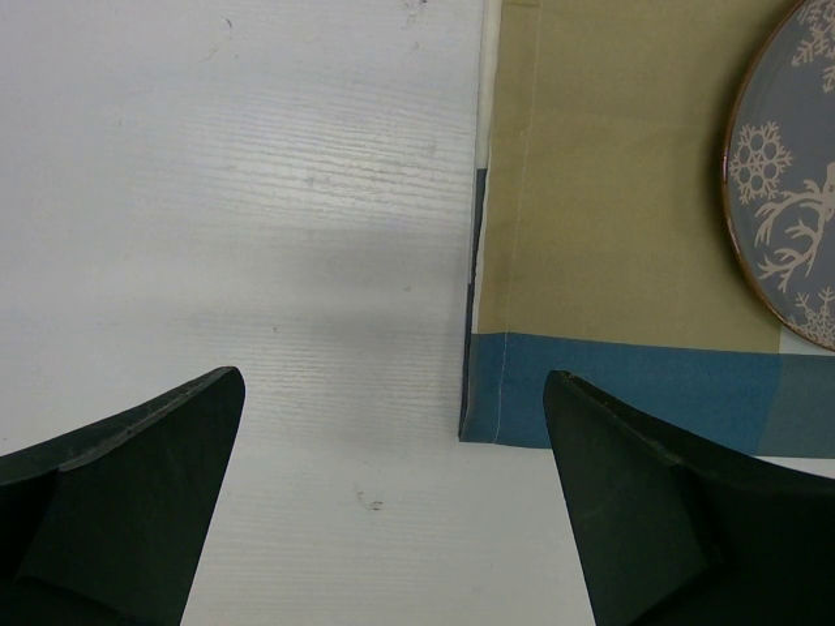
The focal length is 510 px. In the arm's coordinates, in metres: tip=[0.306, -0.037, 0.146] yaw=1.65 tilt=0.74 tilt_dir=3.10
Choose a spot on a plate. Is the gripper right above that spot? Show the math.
Plate: pixel (797, 209)
Spot straight below the gripper: (378, 316)
Offset right in the image ≈ 0.225 m
Offset up in the image ≈ 0.057 m
Image right, in the arm's axes = (cos(yaw), sin(yaw)) = (cos(1.65), sin(1.65)) = (-0.079, 0.997)
Image up, in the arm's axes = (-sin(yaw), cos(yaw)) = (-0.997, -0.079)
Move = offset right * image right + offset up * image up = 0.225 * (-0.079, 0.997) + 0.057 * (-0.997, -0.079) = (-0.075, 0.220) m
New position = tip + move = (0.306, -0.037) + (-0.075, 0.220) = (0.231, 0.183) m
Length of the move = sqrt((-0.075)^2 + 0.220^2) = 0.232 m
Lined up (within 0.02 m)? 0.232 >= 0.02, so no
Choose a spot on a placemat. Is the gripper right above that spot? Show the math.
Placemat: pixel (574, 261)
Spot straight below the gripper: (378, 316)
Offset right in the image ≈ 0.105 m
Offset up in the image ≈ 0.029 m
Image right, in the arm's axes = (cos(yaw), sin(yaw)) = (cos(1.65), sin(1.65)) = (-0.079, 0.997)
Image up, in the arm's axes = (-sin(yaw), cos(yaw)) = (-0.997, -0.079)
Move = offset right * image right + offset up * image up = 0.105 * (-0.079, 0.997) + 0.029 * (-0.997, -0.079) = (-0.037, 0.102) m
New position = tip + move = (0.306, -0.037) + (-0.037, 0.102) = (0.269, 0.065) m
Length of the move = sqrt((-0.037)^2 + 0.102^2) = 0.109 m
Lined up (within 0.02 m)? 0.109 >= 0.02, so no
